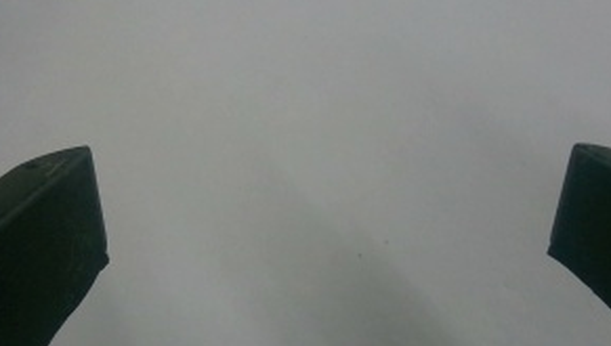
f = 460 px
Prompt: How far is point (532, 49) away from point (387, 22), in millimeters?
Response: 64

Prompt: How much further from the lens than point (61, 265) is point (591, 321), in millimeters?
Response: 70

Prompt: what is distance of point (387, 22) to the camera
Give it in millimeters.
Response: 212

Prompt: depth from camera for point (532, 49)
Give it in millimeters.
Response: 200

